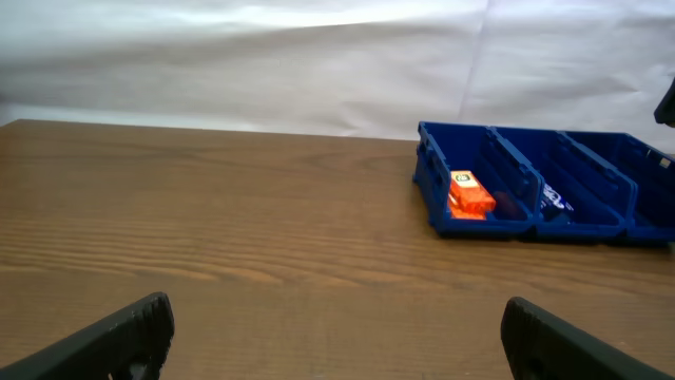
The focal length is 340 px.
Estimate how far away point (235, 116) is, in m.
0.603
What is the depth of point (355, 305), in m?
0.304
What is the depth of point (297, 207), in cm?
42.6
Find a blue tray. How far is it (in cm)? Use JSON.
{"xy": [431, 190], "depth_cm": 40.7}
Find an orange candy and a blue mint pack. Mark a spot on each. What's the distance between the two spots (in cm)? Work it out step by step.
Orange candy: at (470, 197), depth: about 38.5 cm
Blue mint pack: at (556, 197), depth: about 40.3 cm
Offset in the image plane: about 11.0 cm
Depth offset = 40.3 - 38.5 = 1.8 cm
Straight-line distance = sqrt(offset in the image plane^2 + depth offset^2) = sqrt(11.0^2 + 1.8^2) = 11.1 cm
